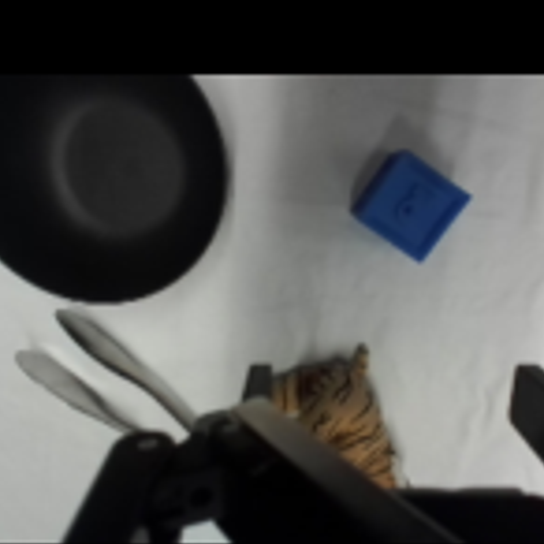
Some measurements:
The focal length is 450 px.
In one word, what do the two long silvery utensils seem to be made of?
Metal
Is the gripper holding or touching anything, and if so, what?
Possibly the tiger-striped item; it's hard to tell
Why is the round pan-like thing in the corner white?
It isn't white; it's black.
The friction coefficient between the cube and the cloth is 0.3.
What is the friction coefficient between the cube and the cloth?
The friction coefficient between the cube and the cloth is 0.3.
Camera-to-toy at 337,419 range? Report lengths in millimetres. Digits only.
369
